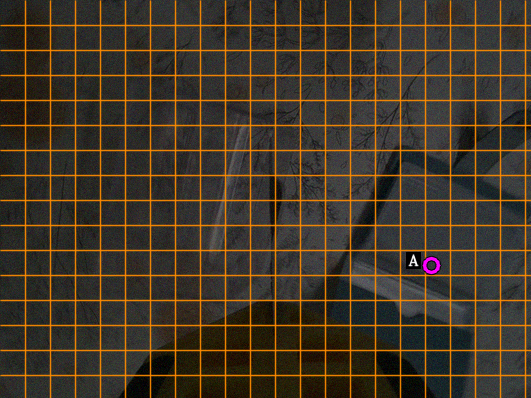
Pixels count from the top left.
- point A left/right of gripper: right
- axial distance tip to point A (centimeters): 10.5
